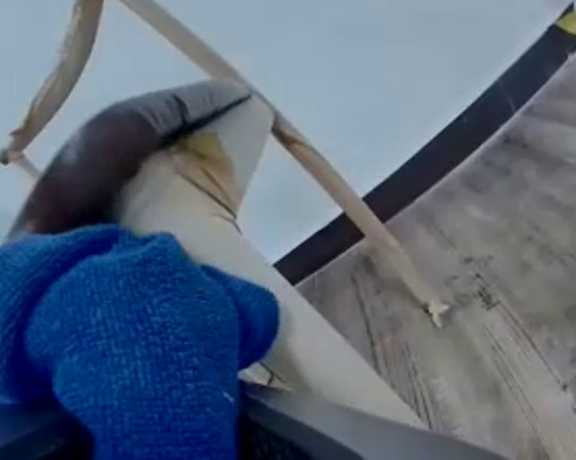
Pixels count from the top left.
Do you have the blue cloth in sight?
=> Yes.
